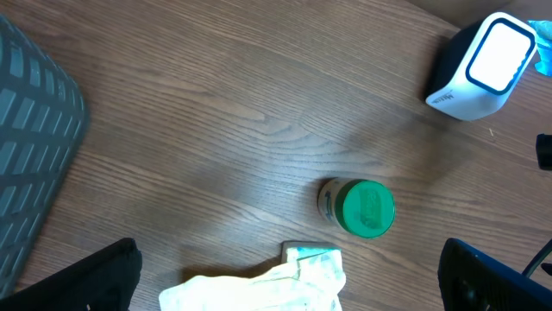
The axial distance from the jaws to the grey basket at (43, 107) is 146 mm.
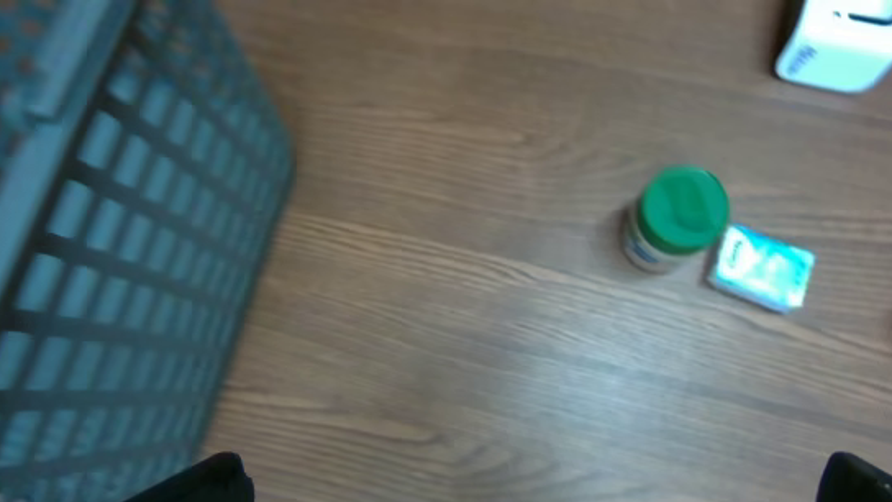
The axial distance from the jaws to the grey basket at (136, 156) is 208 mm.
